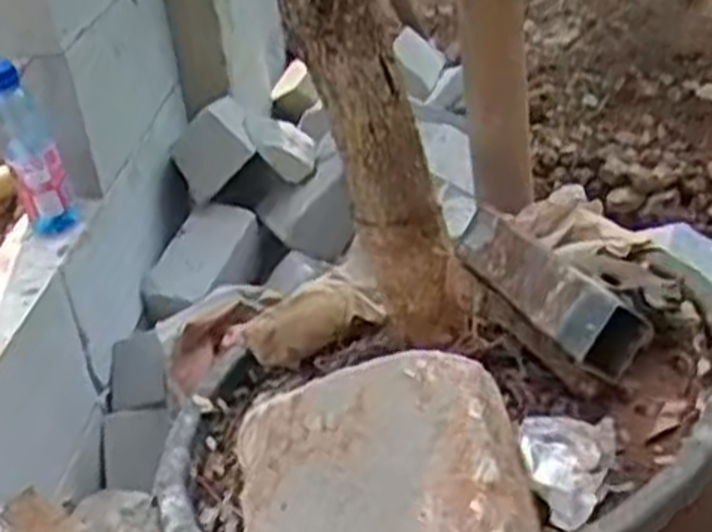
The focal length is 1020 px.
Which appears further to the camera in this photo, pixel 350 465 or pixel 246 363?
pixel 246 363

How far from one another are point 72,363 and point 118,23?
0.610 metres

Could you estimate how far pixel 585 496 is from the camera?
2.500 ft

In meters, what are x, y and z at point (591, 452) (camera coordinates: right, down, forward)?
(0.182, 0.144, 0.786)

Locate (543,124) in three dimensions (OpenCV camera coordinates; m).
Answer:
(0.313, -0.236, 1.685)

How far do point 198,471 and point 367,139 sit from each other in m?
0.392

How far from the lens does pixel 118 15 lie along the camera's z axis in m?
1.649

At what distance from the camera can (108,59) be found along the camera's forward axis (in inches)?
61.26

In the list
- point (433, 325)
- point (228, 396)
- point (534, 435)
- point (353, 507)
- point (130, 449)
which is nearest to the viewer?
point (353, 507)

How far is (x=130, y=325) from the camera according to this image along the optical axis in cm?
150.6

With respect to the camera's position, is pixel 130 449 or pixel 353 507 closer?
pixel 353 507

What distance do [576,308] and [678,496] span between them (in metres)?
0.189

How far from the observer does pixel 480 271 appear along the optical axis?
3.510 ft

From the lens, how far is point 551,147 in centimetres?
158.8

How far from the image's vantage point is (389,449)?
2.409 ft

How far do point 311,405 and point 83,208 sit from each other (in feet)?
2.414

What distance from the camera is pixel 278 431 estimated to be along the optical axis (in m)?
0.804

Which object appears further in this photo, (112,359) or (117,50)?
(117,50)

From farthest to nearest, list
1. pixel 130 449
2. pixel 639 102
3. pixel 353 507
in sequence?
pixel 639 102
pixel 130 449
pixel 353 507

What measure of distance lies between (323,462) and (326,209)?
903 millimetres

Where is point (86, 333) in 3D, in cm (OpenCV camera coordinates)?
(-35.9, 9.1, 136.3)

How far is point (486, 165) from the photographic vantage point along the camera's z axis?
4.357 feet

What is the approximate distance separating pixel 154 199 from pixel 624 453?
3.439 ft
